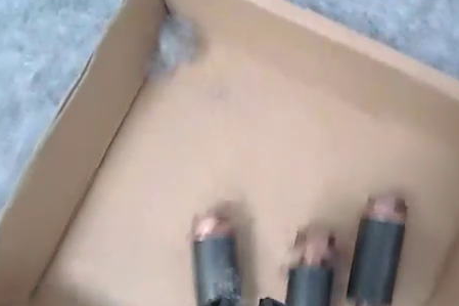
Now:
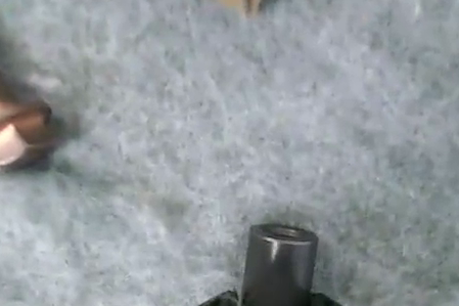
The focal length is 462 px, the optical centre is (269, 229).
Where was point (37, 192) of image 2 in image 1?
out of view
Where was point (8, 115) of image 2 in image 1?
out of view
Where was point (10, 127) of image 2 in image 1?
out of view
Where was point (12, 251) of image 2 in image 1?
out of view
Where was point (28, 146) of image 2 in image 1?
out of view
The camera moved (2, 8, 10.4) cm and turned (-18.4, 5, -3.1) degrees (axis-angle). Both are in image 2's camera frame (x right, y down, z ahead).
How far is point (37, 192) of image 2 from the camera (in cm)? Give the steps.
Same point in image 1: out of view, so can't triangulate
Estimated depth ≈ 12.0 cm
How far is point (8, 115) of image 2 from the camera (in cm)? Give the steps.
Same point in image 1: out of view, so can't triangulate
Estimated depth ≈ 10.4 cm
